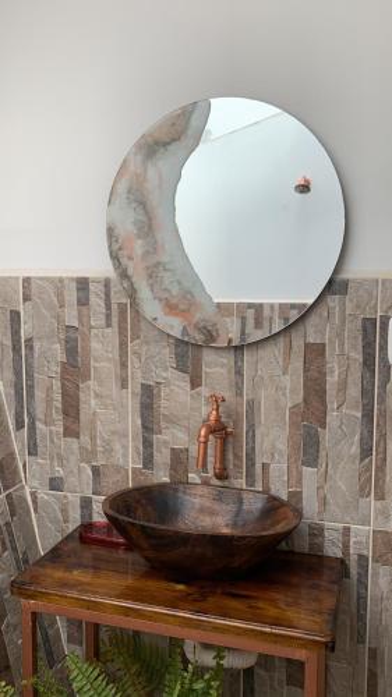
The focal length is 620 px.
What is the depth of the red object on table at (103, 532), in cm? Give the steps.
Endpoints: (79, 536), (127, 544)
Actual span ≈ 13.9 cm
Apparent span = √((127 − 79)² + (544 − 536)²) = 49 px
Depth = focal length × actual span / apparent span = 620 × 13.9 / 49 = 175.9 cm
